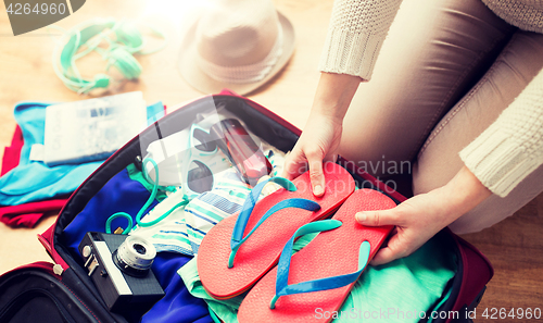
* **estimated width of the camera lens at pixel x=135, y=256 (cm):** 5.1
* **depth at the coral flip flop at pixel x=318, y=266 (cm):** 46.9
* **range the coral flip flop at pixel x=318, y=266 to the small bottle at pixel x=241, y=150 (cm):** 21.4
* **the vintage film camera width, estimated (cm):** 11.4
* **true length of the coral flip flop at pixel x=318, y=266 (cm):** 23.4
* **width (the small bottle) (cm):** 4.7
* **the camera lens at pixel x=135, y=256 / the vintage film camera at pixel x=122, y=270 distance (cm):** 2.8
